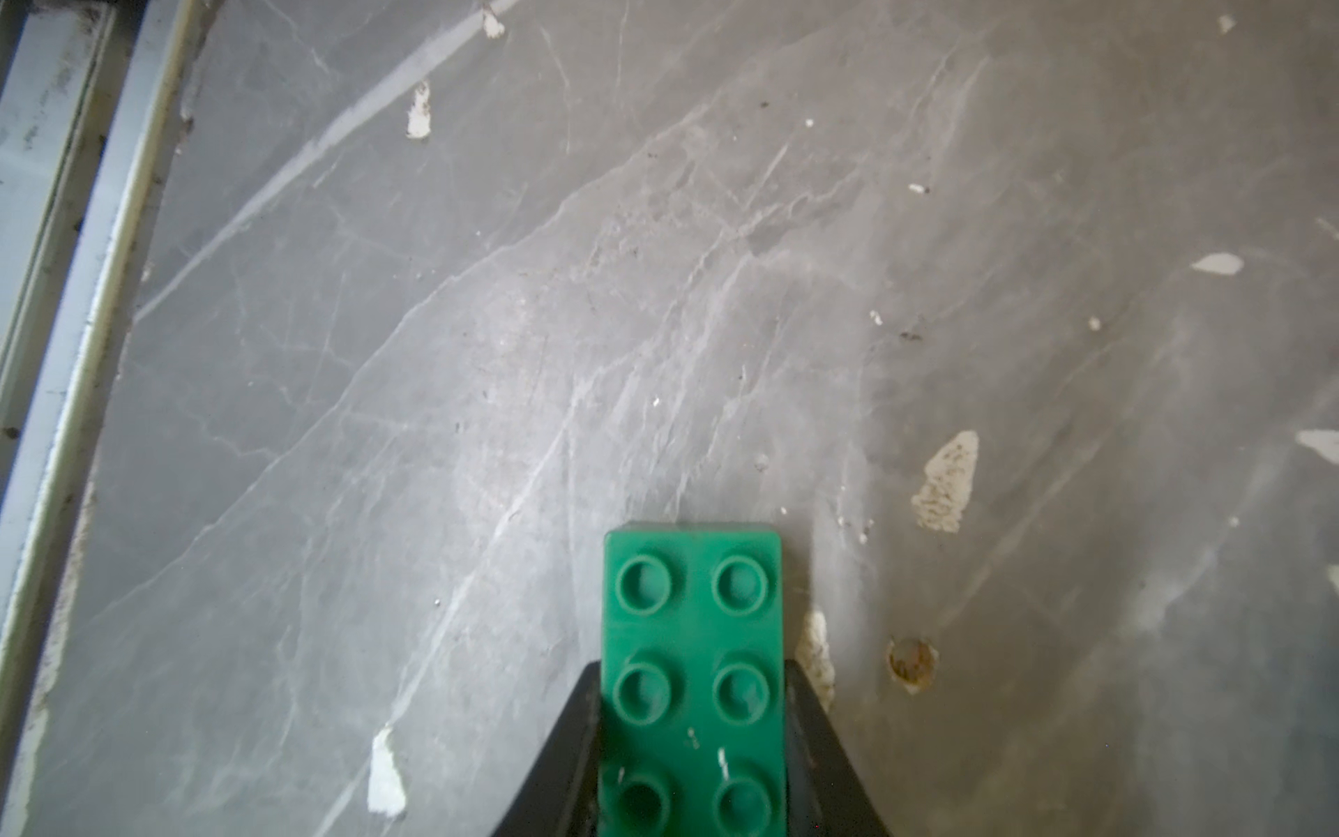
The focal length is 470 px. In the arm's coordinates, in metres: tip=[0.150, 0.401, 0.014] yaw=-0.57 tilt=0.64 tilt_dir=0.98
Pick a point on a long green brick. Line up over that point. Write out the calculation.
Long green brick: pixel (690, 602)
Where the gripper would land: (687, 690)
Gap right in the picture: about 0.000 m
Gap up in the picture: about 0.019 m
Picture right, in the arm's axes = (cos(yaw), sin(yaw)) = (cos(-0.57), sin(-0.57)) = (0.842, -0.540)
Picture up, in the arm's axes = (-sin(yaw), cos(yaw)) = (0.540, 0.842)
Move = gap right * picture right + gap up * picture up = 0.000 * (0.842, -0.540) + 0.019 * (0.540, 0.842) = (0.010, 0.016) m
New position = tip + move = (0.150, 0.401) + (0.010, 0.016) = (0.160, 0.417) m
Length of the move = sqrt(0.010^2 + 0.016^2) = 0.019 m
Already lined up (within 0.02 m)? 0.019 < 0.02, so yes
